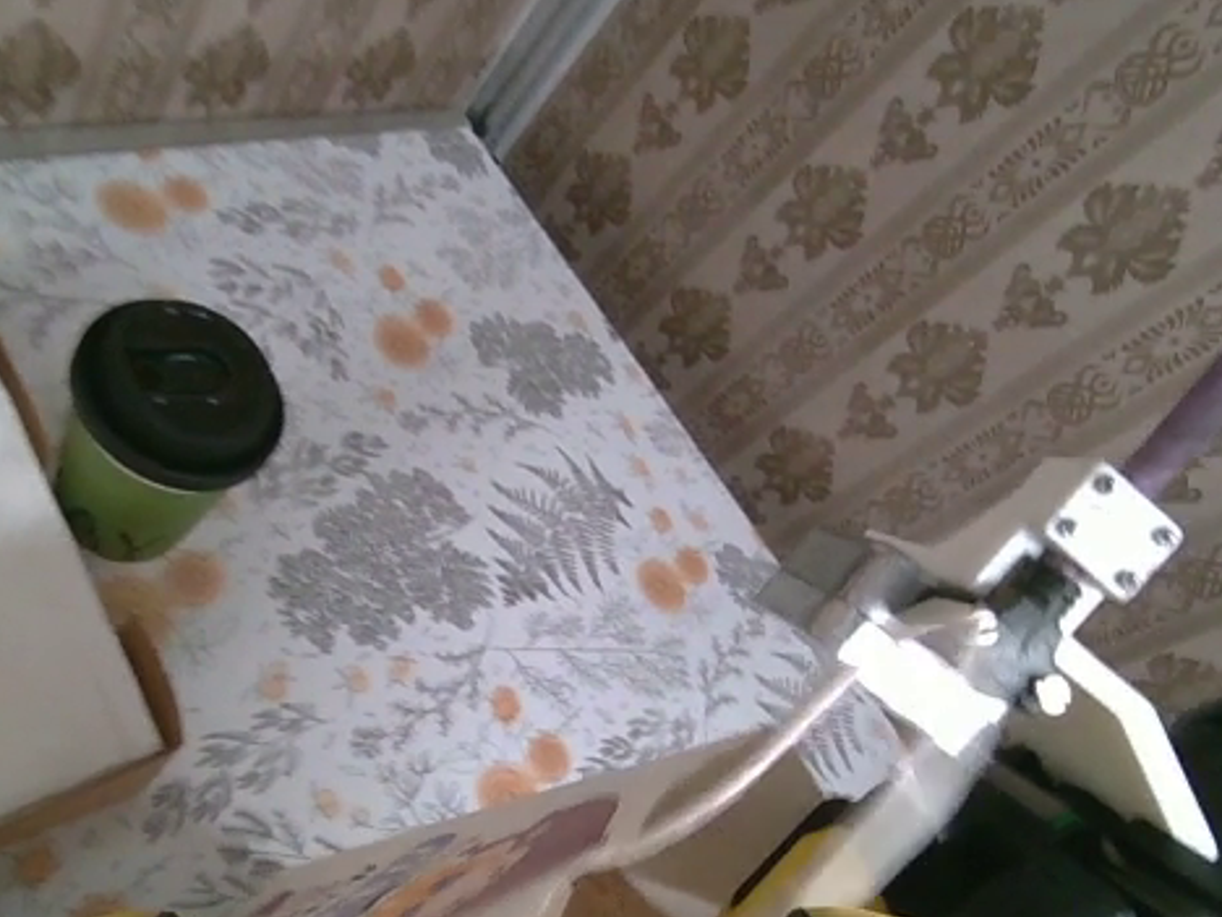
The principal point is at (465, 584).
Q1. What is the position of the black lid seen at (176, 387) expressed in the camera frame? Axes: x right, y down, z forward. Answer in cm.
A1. (-11.5, -7.8, 40.5)

